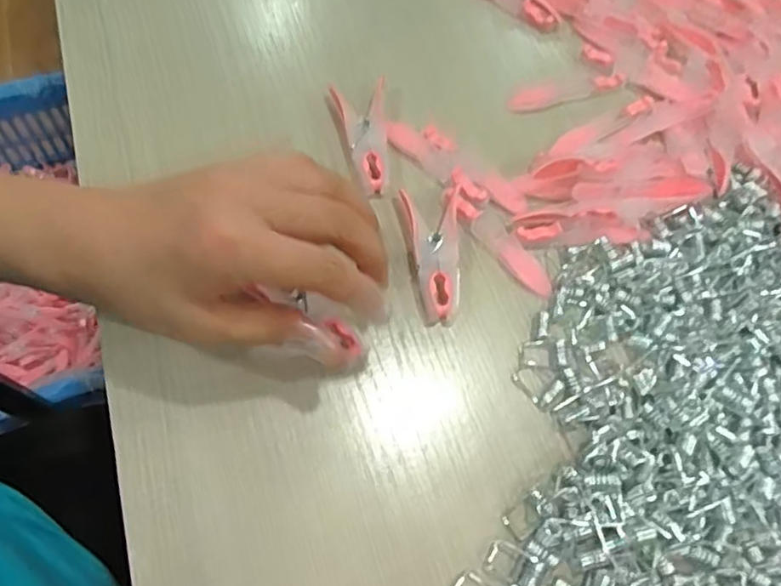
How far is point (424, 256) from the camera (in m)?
0.312
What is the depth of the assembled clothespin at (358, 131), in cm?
34.6
